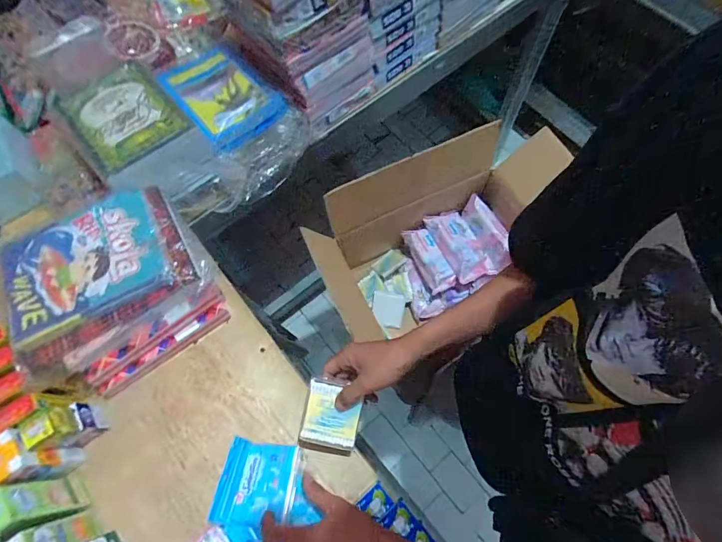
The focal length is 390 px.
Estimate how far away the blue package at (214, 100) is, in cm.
67.8
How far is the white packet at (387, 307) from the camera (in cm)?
92.9
